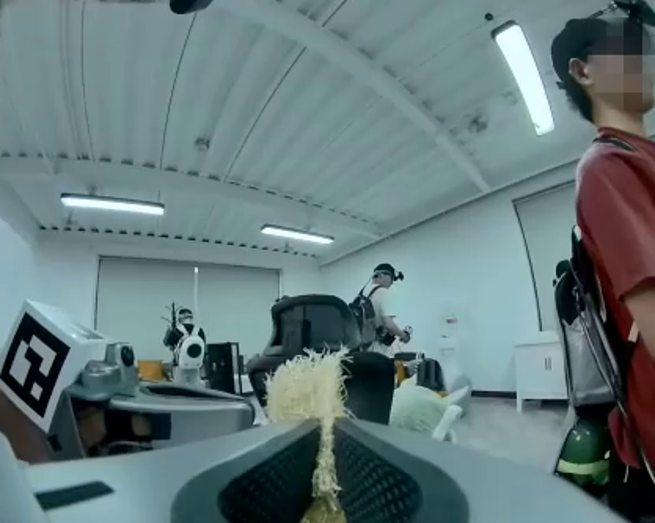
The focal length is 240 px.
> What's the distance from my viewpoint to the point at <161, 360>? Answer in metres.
3.20 meters
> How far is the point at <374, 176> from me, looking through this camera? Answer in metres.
2.88 meters
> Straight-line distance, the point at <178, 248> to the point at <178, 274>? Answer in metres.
0.45 meters
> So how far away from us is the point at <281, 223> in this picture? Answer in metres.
3.93 meters
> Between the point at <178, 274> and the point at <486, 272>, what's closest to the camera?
the point at <486, 272>
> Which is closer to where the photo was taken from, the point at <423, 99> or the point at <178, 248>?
the point at <423, 99>
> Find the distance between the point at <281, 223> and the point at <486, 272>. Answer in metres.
3.16 meters
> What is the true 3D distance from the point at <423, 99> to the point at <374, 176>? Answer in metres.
1.15 meters
